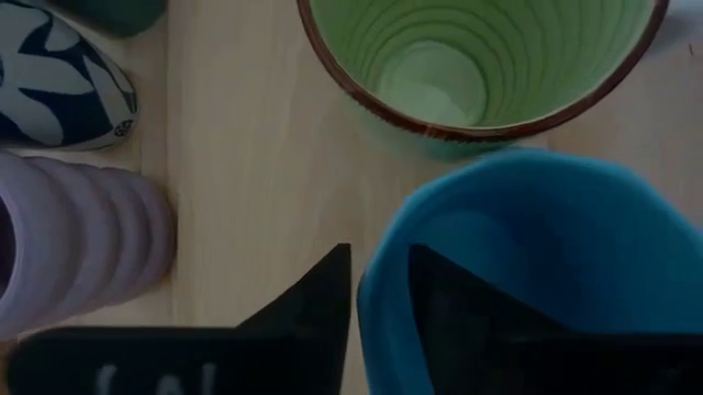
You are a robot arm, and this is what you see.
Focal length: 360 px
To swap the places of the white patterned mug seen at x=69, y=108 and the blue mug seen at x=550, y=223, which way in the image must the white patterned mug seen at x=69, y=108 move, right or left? Right
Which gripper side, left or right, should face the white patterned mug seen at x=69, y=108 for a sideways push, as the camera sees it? Left
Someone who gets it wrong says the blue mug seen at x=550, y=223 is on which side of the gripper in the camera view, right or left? Left
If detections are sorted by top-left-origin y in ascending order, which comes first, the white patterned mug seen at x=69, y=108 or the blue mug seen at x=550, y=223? The white patterned mug
